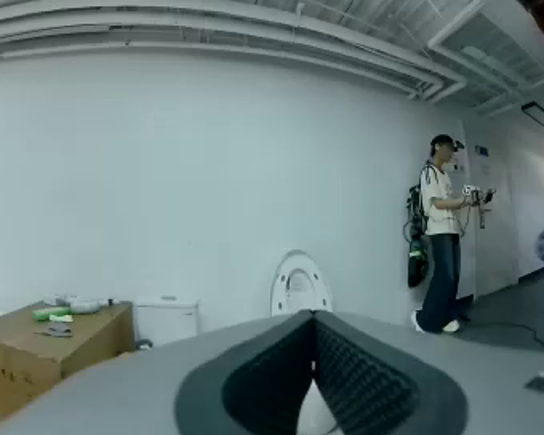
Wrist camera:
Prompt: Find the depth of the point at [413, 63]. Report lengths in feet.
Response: 5.4

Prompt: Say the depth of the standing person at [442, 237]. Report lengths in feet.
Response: 5.1

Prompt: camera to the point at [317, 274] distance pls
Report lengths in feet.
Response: 5.3

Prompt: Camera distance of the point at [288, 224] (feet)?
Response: 5.6

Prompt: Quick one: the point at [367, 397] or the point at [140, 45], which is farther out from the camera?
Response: point at [140, 45]

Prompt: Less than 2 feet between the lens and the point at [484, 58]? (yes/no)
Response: no

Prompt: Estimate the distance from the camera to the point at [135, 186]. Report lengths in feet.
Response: 5.0

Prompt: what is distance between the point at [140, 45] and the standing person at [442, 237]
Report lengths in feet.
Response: 9.0

